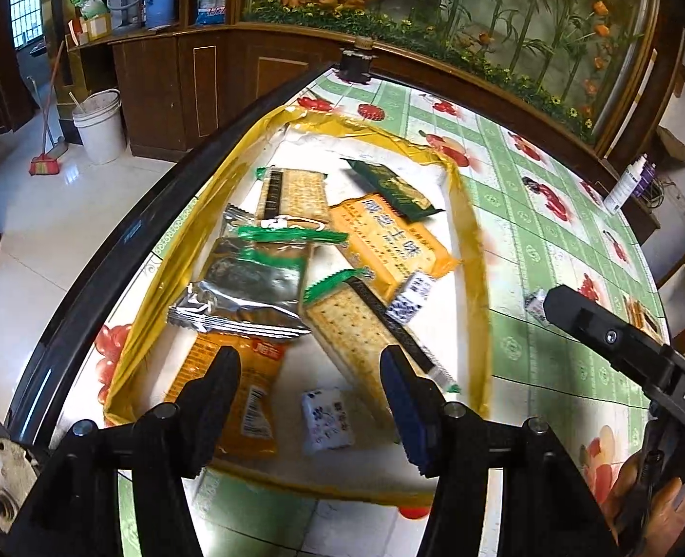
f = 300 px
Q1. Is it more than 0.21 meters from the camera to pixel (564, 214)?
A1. yep

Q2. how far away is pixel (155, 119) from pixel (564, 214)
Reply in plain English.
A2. Straight-line distance, pixel (564, 214) to pixel (155, 119): 1.631 meters.

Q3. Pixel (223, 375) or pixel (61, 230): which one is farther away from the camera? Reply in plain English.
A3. Between pixel (61, 230) and pixel (223, 375), the one that lies farther from the camera is pixel (61, 230).

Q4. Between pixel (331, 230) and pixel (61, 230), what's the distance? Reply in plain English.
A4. Measured in 3D, the distance from pixel (331, 230) to pixel (61, 230) is 1.549 meters.

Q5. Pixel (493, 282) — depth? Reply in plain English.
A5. Pixel (493, 282) sits 0.246 meters from the camera.

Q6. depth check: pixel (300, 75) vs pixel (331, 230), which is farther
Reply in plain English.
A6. Of pixel (300, 75) and pixel (331, 230), the one sitting further away is pixel (300, 75).

